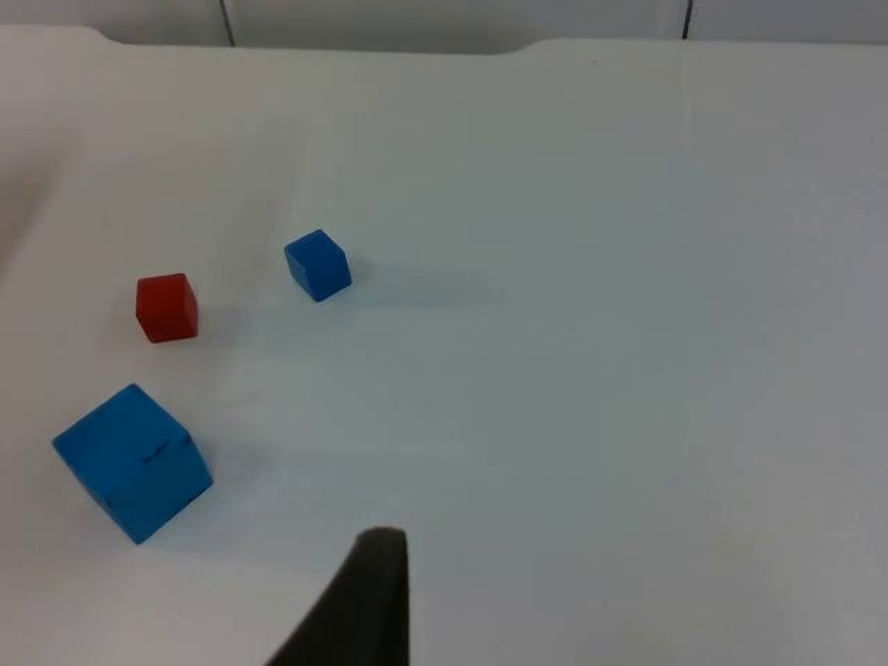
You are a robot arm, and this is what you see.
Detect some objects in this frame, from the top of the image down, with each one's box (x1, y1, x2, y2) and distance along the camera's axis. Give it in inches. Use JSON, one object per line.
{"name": "small blue cube", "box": [284, 229, 351, 302], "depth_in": 20.7}
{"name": "red cube", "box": [136, 273, 198, 343], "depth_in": 20.0}
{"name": "small blue cube", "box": [53, 384, 212, 544], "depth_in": 16.1}

